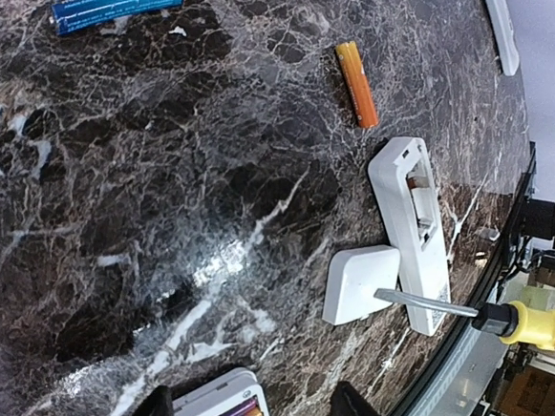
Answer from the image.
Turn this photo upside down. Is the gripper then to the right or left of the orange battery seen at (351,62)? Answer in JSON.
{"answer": "right"}
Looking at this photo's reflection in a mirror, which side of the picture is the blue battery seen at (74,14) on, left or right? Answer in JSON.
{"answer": "right"}
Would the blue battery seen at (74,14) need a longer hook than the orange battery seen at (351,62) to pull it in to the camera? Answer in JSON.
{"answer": "no"}
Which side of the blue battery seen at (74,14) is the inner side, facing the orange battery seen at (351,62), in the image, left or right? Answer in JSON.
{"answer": "right"}
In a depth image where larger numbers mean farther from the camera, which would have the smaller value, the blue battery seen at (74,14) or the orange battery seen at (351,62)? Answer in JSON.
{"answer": "the blue battery"}
